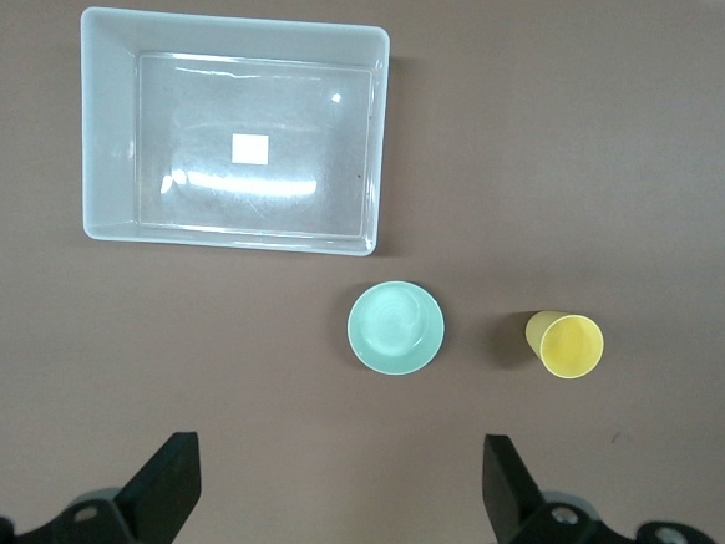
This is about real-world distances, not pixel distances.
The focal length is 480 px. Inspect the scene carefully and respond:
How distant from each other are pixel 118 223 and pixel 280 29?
30.0cm

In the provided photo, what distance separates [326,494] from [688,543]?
64.6 cm

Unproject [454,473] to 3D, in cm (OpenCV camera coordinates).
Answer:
(12.9, 28.4, 66.8)

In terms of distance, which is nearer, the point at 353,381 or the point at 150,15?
the point at 150,15

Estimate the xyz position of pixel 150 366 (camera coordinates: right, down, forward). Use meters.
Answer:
(-0.285, 0.127, 0.648)

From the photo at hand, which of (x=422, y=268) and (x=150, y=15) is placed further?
(x=422, y=268)

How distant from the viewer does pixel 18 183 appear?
0.62 meters

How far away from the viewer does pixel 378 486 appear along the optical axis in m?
0.67

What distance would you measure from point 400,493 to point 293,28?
60.4 cm

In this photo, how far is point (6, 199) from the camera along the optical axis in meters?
0.62

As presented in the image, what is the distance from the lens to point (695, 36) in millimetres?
602

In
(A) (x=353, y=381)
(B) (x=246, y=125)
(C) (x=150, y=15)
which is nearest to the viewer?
(C) (x=150, y=15)

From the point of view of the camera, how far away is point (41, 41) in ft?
1.97

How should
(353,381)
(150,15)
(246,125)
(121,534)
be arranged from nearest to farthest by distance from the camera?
1. (121,534)
2. (150,15)
3. (246,125)
4. (353,381)

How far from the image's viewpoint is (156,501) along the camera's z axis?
121 millimetres

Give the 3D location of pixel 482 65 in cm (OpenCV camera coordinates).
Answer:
(15.1, -25.9, 60.5)

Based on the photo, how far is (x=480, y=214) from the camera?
62.7cm

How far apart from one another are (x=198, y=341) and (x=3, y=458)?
0.32m

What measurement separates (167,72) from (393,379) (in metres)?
0.49

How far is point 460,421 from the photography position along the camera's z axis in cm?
65.9

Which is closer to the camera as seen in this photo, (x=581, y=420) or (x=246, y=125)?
(x=246, y=125)

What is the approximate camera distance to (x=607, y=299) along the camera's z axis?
0.64 m

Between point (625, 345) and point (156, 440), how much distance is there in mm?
657
